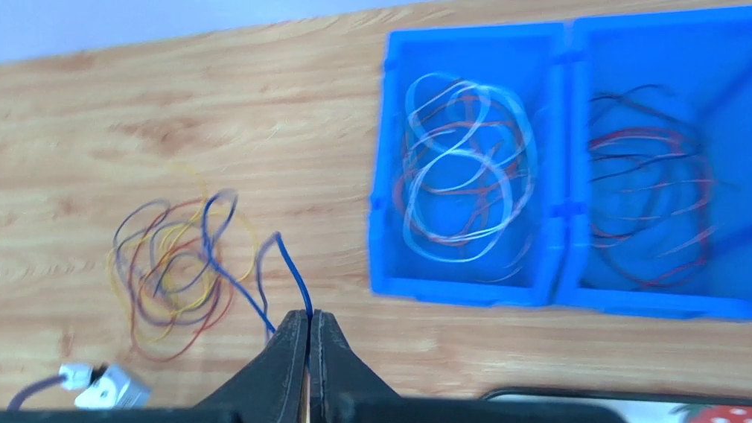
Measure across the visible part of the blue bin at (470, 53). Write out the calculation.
Physical size ≈ 15.0 cm
Opposite edges: (376, 164), (564, 164)
Apparent size = 564 − 376 = 188 px
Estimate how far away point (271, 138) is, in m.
0.58
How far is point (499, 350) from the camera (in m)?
0.46
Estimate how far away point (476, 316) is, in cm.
47.5
